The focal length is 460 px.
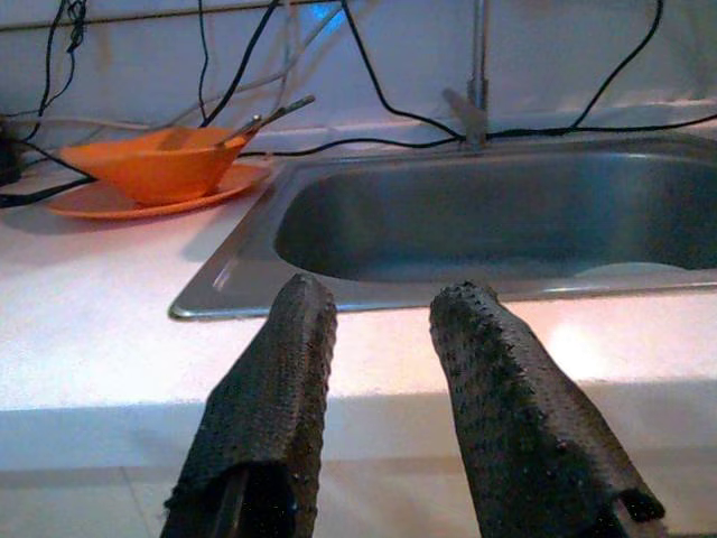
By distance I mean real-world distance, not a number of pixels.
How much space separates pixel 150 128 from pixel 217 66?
13.7 cm

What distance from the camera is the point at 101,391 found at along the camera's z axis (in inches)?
8.31

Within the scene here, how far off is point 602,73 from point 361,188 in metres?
0.374

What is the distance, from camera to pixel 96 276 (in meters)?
0.326

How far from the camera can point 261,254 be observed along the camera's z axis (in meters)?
0.340

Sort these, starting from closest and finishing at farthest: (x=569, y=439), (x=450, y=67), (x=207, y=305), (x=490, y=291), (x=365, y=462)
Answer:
1. (x=569, y=439)
2. (x=490, y=291)
3. (x=365, y=462)
4. (x=207, y=305)
5. (x=450, y=67)

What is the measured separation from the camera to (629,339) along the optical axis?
0.205 m

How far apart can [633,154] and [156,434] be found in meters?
0.591

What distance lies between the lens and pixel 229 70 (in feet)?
2.004

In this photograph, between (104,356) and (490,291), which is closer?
(490,291)

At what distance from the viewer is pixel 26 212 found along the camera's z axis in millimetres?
497

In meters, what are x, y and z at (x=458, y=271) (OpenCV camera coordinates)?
(0.143, 0.015, 0.629)

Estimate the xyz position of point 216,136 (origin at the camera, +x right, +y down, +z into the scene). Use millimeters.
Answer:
(-170, -151, 545)

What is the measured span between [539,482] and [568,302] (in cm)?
19.9

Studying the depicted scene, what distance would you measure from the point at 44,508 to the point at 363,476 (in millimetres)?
163

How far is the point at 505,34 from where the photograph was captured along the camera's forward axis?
597 mm

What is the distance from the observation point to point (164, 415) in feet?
0.651

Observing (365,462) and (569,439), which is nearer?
(569,439)

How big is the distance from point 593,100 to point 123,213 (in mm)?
607

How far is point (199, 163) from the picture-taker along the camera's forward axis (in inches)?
16.89

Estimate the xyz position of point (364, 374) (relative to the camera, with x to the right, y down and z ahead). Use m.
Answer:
(0.003, 0.052, 0.204)

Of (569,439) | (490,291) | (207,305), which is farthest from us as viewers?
(207,305)

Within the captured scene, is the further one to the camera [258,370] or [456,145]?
[456,145]
